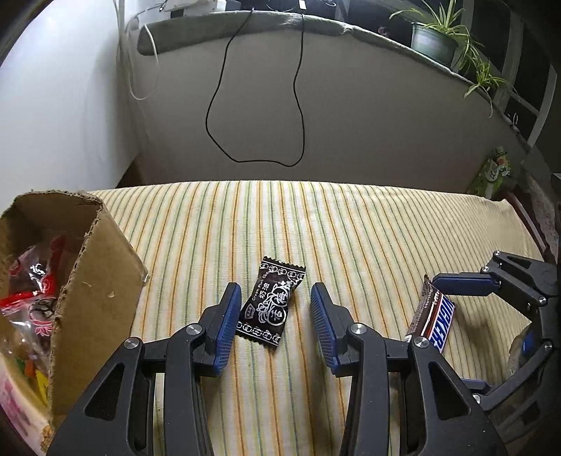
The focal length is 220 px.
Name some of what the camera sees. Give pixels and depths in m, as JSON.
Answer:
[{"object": "candy", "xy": [270, 305], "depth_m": 0.114}, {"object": "striped bed", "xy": [351, 224], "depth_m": 0.168}]

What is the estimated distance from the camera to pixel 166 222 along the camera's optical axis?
15.3cm

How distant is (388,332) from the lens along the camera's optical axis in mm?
115

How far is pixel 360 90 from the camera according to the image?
377 mm

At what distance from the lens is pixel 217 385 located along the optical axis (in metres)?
0.09

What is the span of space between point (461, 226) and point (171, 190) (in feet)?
1.01

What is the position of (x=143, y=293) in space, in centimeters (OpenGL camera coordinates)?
(-8.5, -3.9, -11.7)

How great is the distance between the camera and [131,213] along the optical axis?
0.15 m

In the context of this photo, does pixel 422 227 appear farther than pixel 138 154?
No

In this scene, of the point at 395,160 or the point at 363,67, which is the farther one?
the point at 395,160

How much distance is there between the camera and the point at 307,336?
112 mm

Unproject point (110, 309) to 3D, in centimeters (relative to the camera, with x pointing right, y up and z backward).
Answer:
(-8.3, -3.9, -8.0)

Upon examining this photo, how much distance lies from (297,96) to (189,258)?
407 millimetres

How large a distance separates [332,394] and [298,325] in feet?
0.15

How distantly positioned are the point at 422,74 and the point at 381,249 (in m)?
0.51

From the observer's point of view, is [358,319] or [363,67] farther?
[363,67]

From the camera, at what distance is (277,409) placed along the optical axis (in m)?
0.09

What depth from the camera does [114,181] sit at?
35.4cm
